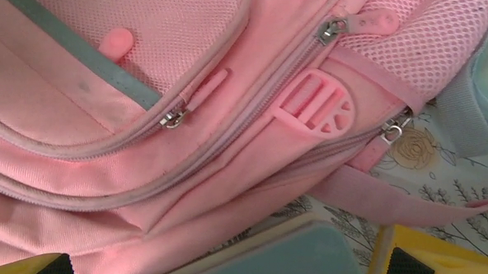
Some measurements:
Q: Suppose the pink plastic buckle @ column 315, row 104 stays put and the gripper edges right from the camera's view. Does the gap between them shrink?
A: yes
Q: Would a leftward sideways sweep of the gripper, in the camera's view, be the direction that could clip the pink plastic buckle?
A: no
